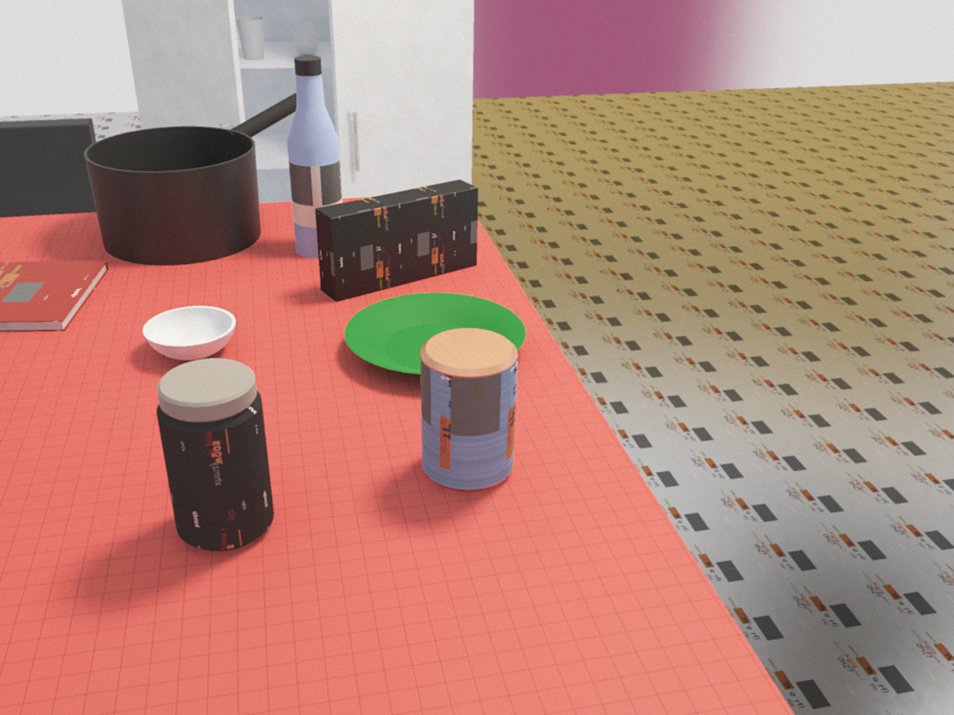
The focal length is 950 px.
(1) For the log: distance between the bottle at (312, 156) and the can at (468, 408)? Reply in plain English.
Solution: 51 cm or so.
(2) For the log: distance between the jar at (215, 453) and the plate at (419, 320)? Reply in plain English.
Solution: 39 cm or so.
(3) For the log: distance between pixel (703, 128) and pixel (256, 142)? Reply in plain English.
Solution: 300 cm or so.
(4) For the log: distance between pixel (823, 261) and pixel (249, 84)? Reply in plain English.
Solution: 207 cm or so.
